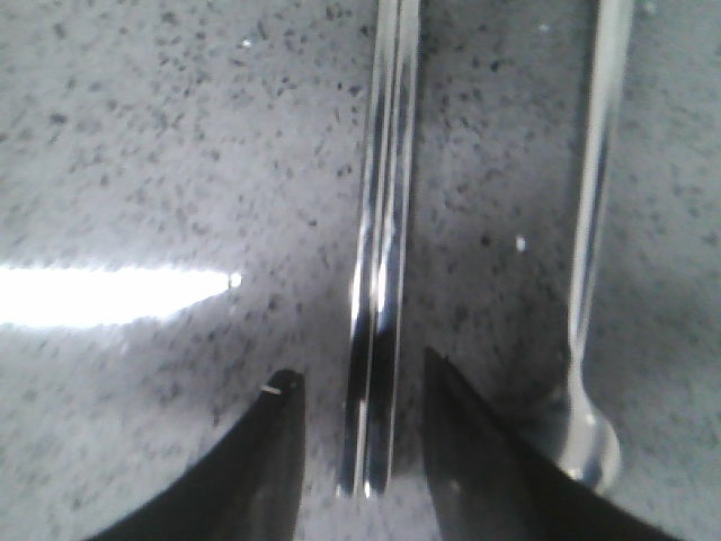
* **nearer the camera, the spot at (91, 44) or the spot at (233, 496):** the spot at (233, 496)
* **the spot at (519, 397) camera depth:** 0.146 m
* **lens-to-spot at (52, 309) distance:** 0.134 m
